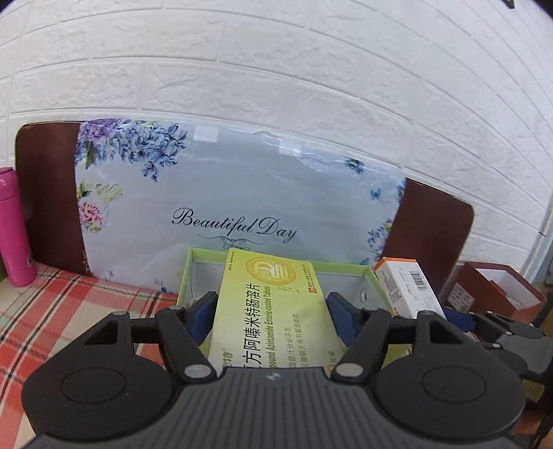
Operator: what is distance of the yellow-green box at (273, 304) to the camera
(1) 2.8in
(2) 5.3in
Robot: 2
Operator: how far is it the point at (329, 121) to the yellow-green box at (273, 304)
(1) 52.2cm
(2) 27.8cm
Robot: 2
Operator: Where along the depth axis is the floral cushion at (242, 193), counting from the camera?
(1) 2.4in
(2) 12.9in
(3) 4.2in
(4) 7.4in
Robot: 2
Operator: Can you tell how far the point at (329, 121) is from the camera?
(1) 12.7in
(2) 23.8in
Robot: 1
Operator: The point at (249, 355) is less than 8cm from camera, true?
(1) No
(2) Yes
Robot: 1
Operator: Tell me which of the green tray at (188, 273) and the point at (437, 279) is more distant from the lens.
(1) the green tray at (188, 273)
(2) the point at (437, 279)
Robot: 2
